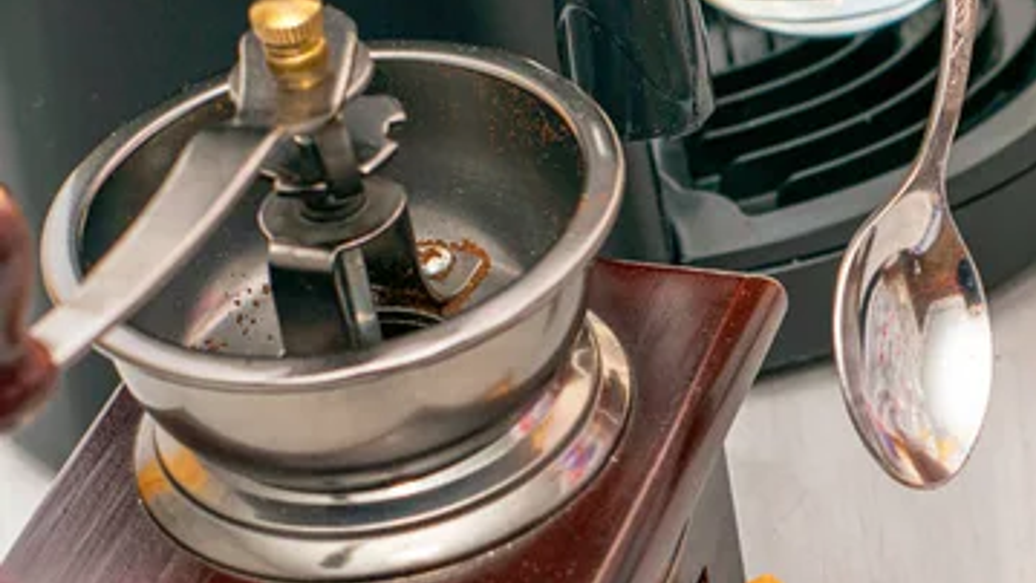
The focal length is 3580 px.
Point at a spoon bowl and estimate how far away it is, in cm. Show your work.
Position in the image: (916, 342)
Edges: (907, 191), (924, 486)
Apparent size = √((924 − 907)² + (486 − 191)²) = 295 px
Physical size ≈ 5.6 cm
Distance = focal length × physical size / apparent size = 3580 × 5.6 / 295 = 68.0 cm
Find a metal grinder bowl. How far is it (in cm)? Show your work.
Position in the image: (425, 367)
Edges: (119, 367), (621, 189)
Apparent size = √((621 − 119)² + (367 − 189)²) = 533 px
Physical size ≈ 8.7 cm
Distance = focal length × physical size / apparent size = 3580 × 8.7 / 533 = 58.4 cm
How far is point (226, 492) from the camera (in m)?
0.592
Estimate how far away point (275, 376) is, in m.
0.555
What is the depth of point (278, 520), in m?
0.586
